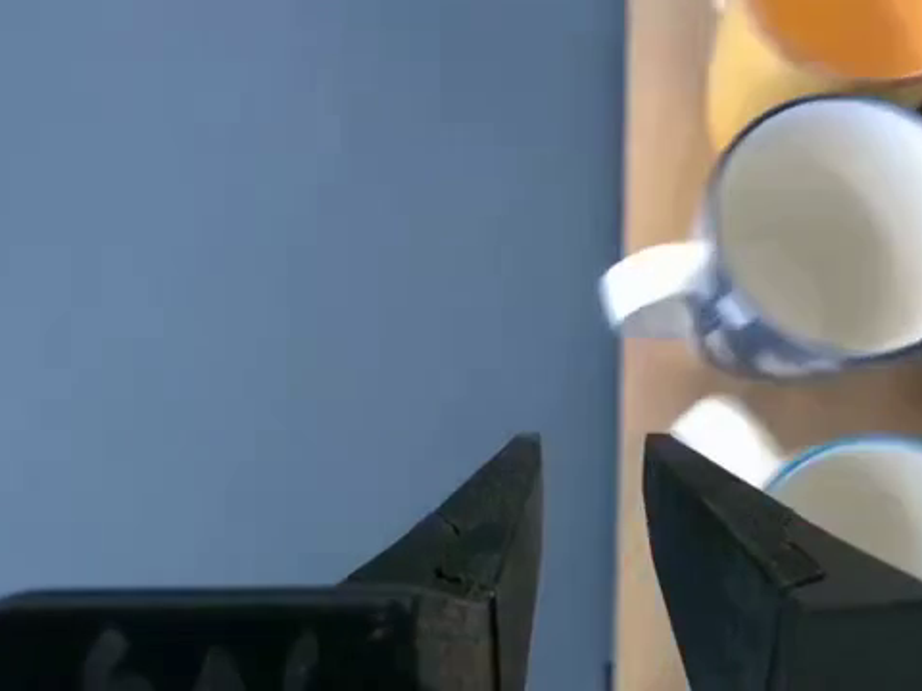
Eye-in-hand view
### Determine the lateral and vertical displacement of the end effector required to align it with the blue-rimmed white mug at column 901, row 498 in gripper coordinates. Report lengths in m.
0.100 to the right, 0.050 down

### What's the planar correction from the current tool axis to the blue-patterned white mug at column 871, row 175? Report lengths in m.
0.106 to the right, 0.040 up

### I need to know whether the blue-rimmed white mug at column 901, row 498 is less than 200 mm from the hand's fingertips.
yep

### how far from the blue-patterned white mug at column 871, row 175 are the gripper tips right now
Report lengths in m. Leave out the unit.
0.170

